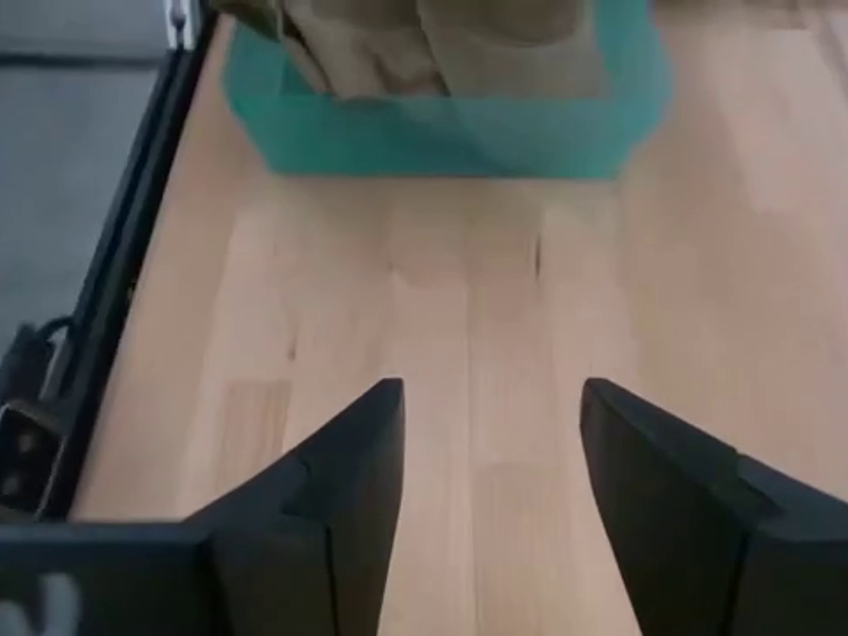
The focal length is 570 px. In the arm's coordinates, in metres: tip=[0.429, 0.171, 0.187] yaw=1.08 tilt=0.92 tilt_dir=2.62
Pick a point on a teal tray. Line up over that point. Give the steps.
Teal tray: at (451, 129)
Where the gripper would land: (439, 562)
Error right in the image ~ 0.006 m
Error up in the image ~ 0.235 m
Image right, in the arm's axes = (cos(yaw), sin(yaw)) = (cos(1.08), sin(1.08)) = (0.471, 0.882)
Image up, in the arm's axes = (-sin(yaw), cos(yaw)) = (-0.882, 0.471)
Move = error right * image right + error up * image up = 0.006 * (0.471, 0.882) + 0.235 * (-0.882, 0.471) = (-0.204, 0.116) m
Target = tip + move = (0.429, 0.171) + (-0.204, 0.116) = (0.225, 0.287) m
Distance to move = sqrt((-0.204)**2 + 0.116**2) = 0.235 m
Lined up already (within 0.02 m)? 0.235 >= 0.02, so no
